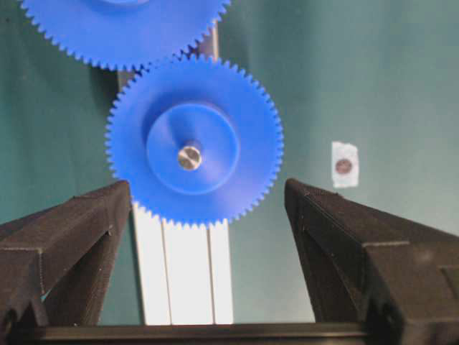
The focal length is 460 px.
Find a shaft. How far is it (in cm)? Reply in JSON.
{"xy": [189, 157], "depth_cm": 23.3}
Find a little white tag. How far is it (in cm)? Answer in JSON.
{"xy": [345, 164], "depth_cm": 31.7}
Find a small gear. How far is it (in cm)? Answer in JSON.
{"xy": [193, 140], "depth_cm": 24.9}
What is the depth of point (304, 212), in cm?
13.7
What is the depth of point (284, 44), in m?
0.296
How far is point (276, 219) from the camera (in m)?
0.329
